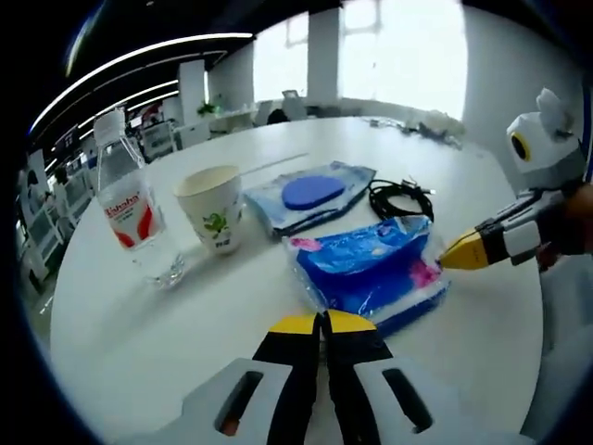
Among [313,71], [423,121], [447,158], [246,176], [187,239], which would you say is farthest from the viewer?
[313,71]

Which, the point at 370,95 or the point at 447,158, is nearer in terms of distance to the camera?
the point at 447,158

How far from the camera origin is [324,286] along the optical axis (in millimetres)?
132

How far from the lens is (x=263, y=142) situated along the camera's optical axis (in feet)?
2.00

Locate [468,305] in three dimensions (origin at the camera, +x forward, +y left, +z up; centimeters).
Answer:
(14.1, -15.0, -7.6)

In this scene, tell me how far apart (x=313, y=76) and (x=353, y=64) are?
75.0 centimetres

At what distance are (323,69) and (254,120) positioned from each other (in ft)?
4.49

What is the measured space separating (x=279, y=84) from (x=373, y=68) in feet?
6.48

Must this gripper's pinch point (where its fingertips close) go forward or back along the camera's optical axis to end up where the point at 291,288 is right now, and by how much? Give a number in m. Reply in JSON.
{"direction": "forward", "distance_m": 0.044}

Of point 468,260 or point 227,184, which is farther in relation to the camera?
point 227,184

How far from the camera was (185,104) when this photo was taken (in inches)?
140.19

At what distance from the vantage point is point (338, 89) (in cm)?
230.0

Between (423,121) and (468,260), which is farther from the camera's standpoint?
(423,121)

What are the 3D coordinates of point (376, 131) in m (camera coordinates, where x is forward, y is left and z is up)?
(0.837, -0.289, 0.471)

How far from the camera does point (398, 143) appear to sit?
0.66 metres

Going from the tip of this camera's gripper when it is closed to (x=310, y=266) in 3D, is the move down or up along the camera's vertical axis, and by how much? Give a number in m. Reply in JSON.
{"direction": "up", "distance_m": 0.024}

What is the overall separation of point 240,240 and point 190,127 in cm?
301.3

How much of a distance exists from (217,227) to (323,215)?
12.7cm

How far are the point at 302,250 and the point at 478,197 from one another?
43.2cm

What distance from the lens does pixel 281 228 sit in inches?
8.39

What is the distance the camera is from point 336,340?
73 millimetres

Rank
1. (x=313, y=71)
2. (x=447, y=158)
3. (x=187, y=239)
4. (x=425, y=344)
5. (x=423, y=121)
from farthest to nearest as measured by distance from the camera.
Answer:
(x=313, y=71)
(x=423, y=121)
(x=447, y=158)
(x=187, y=239)
(x=425, y=344)

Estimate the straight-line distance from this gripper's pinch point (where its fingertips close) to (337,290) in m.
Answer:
0.02

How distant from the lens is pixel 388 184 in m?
0.35

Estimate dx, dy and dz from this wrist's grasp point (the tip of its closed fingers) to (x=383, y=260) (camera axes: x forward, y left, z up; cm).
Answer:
(1.6, -5.2, 2.7)

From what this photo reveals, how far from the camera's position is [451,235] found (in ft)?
0.75

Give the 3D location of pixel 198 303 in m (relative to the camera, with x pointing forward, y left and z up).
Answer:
(0.149, 0.109, -0.069)
